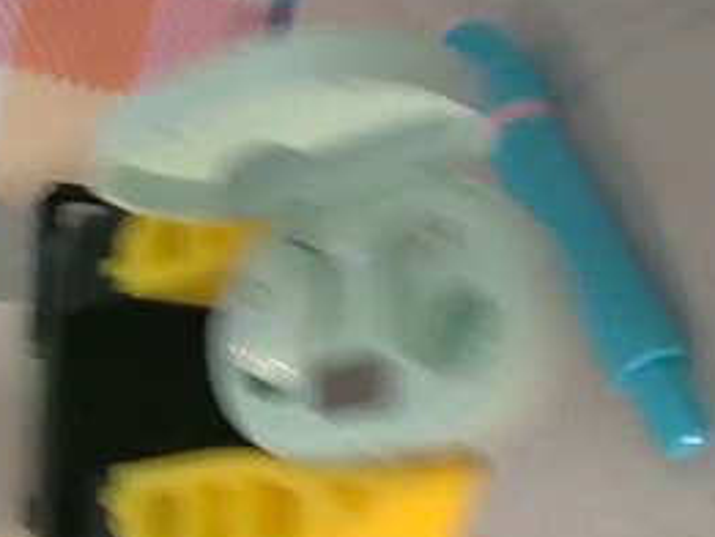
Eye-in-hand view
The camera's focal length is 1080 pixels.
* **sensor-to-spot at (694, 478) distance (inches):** 16.7
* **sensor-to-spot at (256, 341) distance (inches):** 6.5
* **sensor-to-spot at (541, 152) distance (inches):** 19.0
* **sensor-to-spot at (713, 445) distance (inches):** 16.5
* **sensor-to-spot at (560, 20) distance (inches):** 20.9
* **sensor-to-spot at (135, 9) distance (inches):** 29.0
